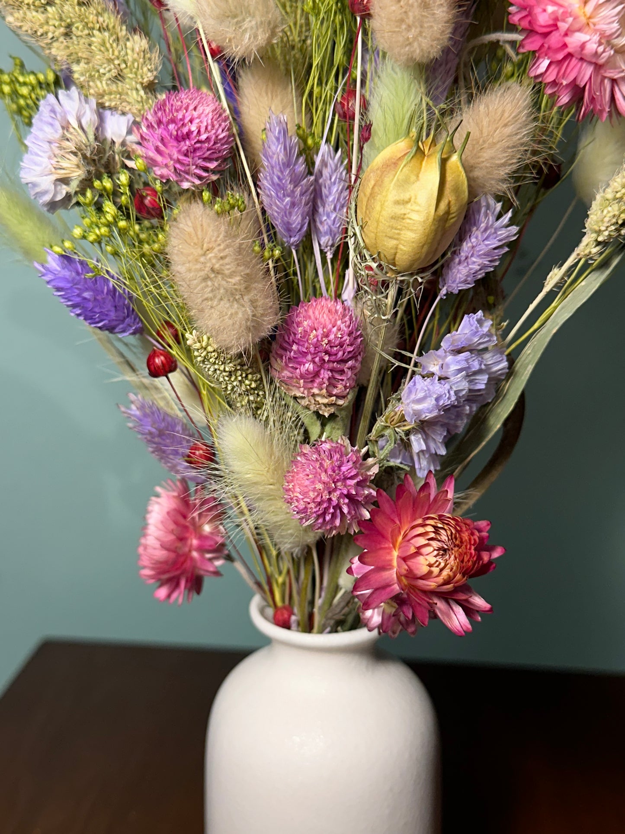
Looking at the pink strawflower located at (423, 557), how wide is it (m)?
Around 0.041 m, I'd say.
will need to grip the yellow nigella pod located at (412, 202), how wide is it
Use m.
0.024 m wide.
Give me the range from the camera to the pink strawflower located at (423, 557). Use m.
Depth: 0.302 m.
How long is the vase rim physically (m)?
Somewhere around 0.033 m.
